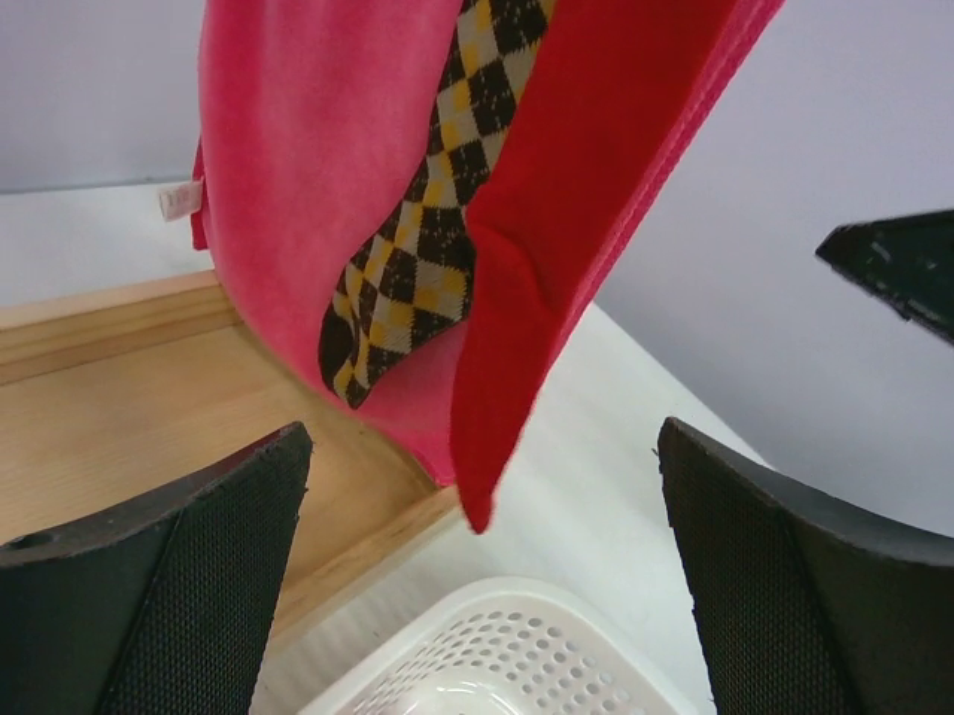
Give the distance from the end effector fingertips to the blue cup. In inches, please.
Not in this picture
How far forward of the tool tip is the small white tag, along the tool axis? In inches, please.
9.1 inches
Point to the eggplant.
Not in the image
